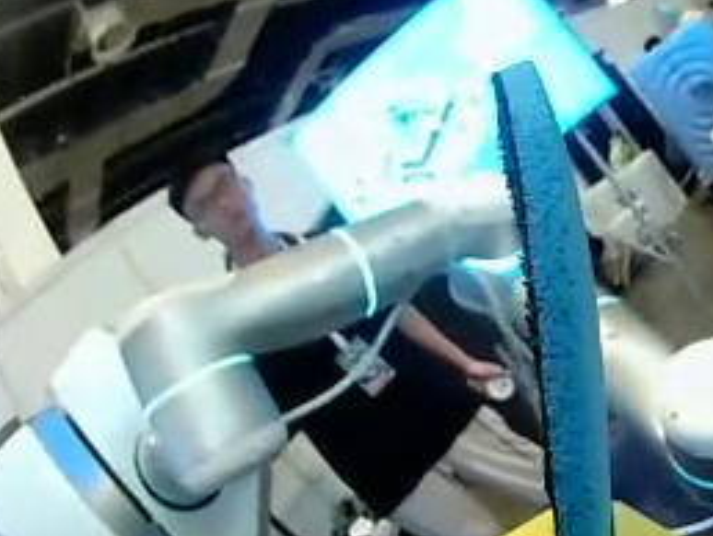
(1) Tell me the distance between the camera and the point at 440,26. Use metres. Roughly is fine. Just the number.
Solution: 1.8
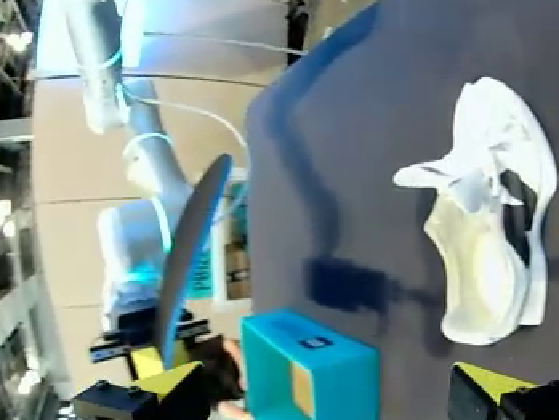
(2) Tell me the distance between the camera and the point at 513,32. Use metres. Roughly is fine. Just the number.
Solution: 0.3
